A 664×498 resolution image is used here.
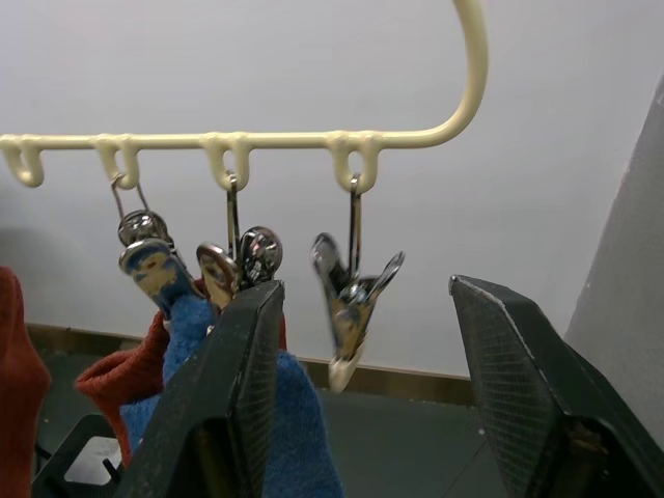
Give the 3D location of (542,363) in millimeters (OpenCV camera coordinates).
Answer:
(35, 19, 66)

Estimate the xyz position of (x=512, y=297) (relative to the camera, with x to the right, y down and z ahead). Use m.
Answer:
(0.037, 0.010, 0.083)

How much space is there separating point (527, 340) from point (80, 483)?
1.090 meters

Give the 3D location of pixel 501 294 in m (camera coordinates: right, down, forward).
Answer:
(0.036, 0.010, 0.087)

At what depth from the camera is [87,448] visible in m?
0.916

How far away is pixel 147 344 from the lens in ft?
0.569

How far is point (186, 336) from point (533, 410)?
0.125m

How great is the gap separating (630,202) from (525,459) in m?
0.827

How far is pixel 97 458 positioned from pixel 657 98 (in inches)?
51.71

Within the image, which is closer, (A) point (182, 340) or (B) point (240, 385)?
(B) point (240, 385)

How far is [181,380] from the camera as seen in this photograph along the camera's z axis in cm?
6.8

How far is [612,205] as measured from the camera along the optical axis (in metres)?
0.784

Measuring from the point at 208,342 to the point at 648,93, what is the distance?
2.869 ft

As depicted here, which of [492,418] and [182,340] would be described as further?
[182,340]

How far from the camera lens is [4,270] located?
0.228 metres

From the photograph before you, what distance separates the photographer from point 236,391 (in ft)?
0.210

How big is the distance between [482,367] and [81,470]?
1.092m

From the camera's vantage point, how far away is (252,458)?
0.070 m

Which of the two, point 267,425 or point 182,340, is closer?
point 267,425

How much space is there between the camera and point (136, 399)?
0.590ft

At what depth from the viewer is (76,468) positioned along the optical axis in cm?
88.6
